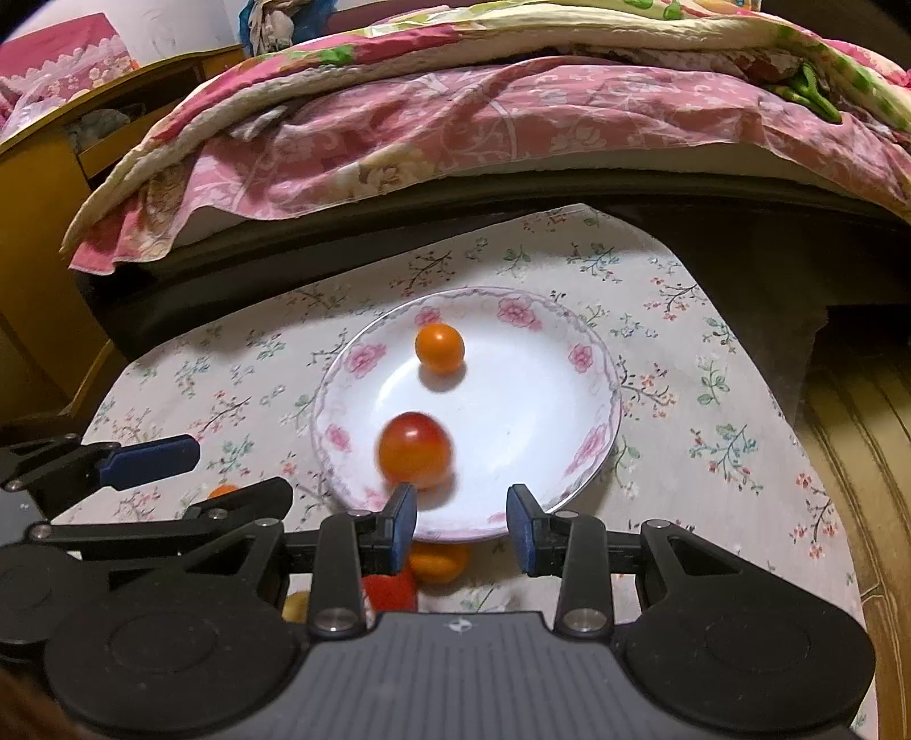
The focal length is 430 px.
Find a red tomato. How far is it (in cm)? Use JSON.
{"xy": [414, 450], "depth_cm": 22.1}
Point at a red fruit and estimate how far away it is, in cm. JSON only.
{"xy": [393, 592], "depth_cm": 19.2}
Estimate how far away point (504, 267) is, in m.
0.365
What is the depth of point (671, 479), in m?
0.225
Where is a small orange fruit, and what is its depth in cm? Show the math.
Position in the image: (439, 348)
Edges: (439, 321), (439, 377)
Span in the image = 377 - 321 = 56 px
True span: about 3.7 cm
Distance = focal length * true span / span in the image = 430 * 3.7 / 56 = 28.4 cm
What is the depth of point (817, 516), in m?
0.183
